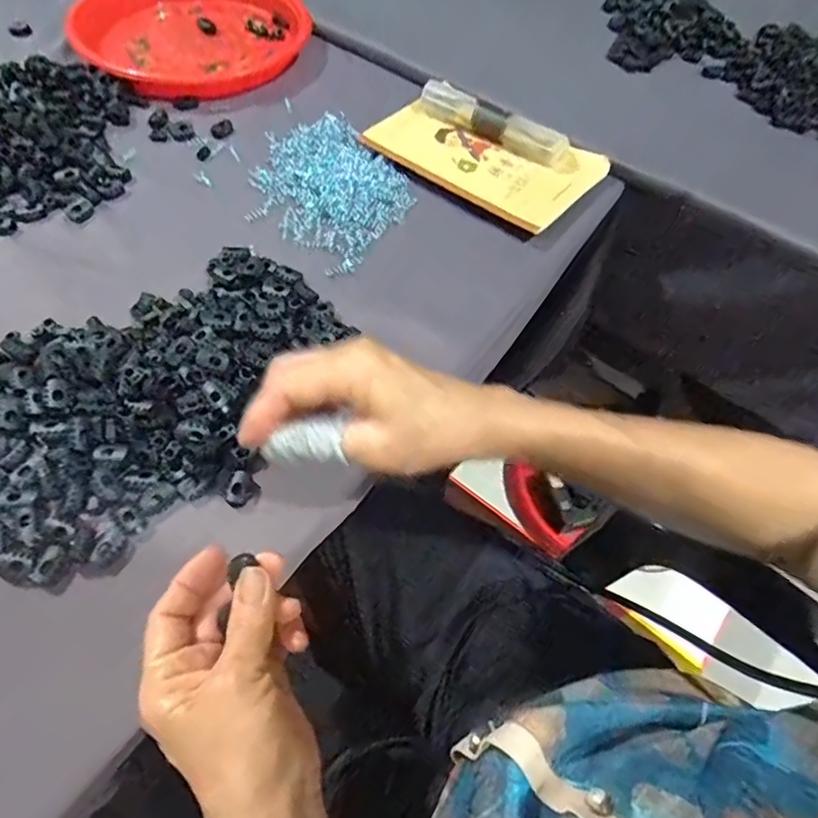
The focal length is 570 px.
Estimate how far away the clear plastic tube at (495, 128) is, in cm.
56.4
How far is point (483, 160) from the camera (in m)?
0.553
